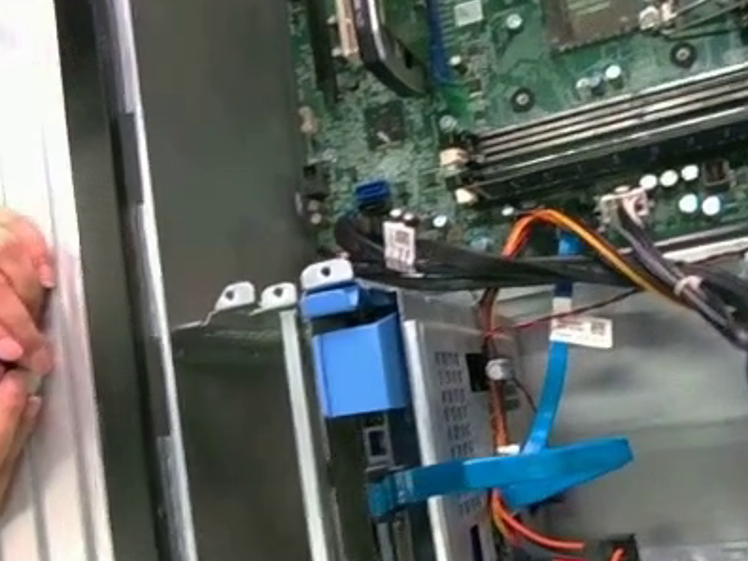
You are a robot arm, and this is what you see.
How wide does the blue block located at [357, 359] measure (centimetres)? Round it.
3 cm

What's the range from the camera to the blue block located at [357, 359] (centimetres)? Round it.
23 cm

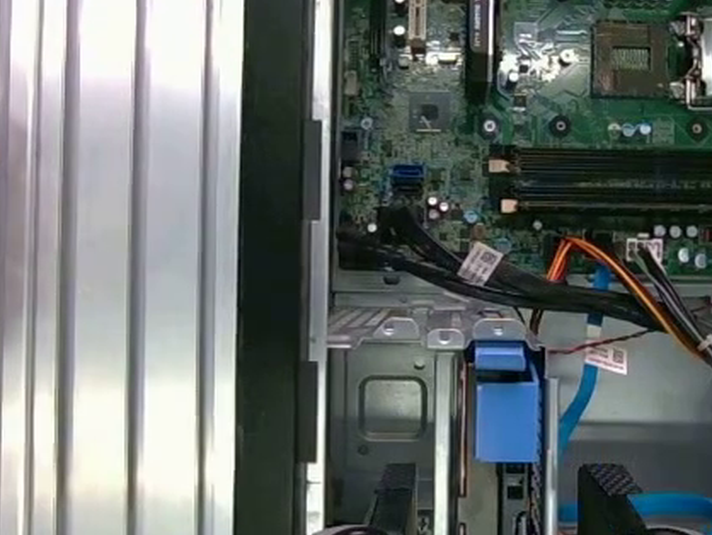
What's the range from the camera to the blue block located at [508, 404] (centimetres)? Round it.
23 cm

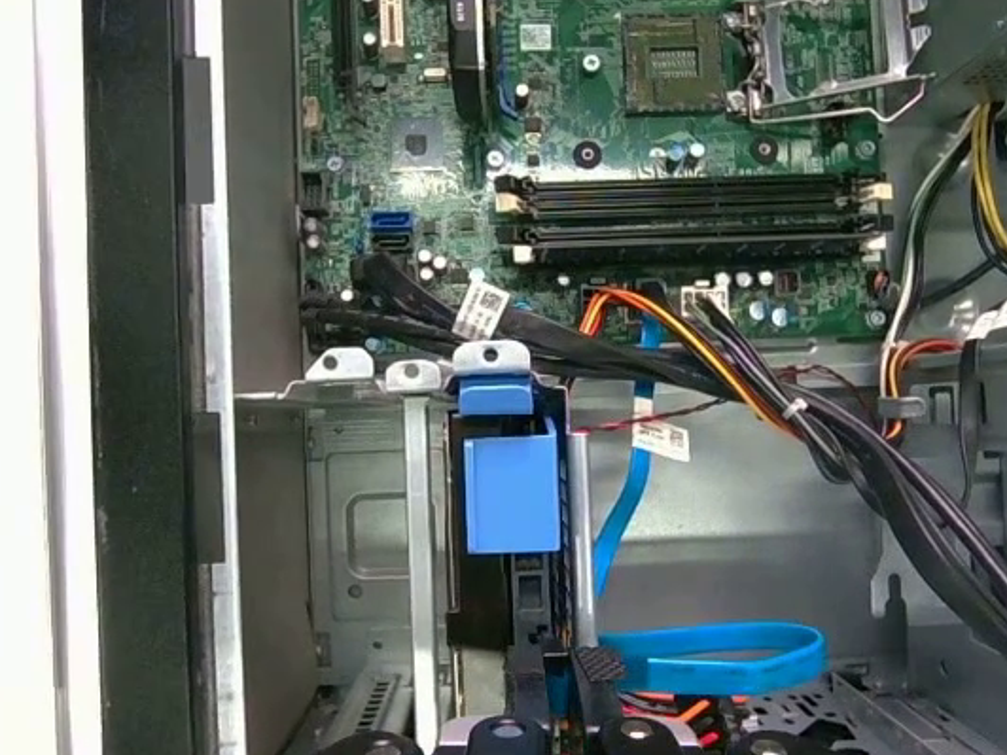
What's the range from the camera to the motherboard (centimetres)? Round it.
32 cm

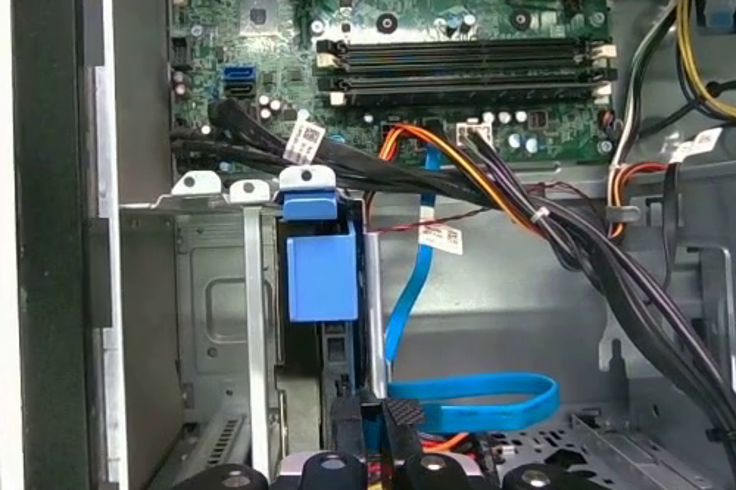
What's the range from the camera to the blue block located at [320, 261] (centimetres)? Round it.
18 cm

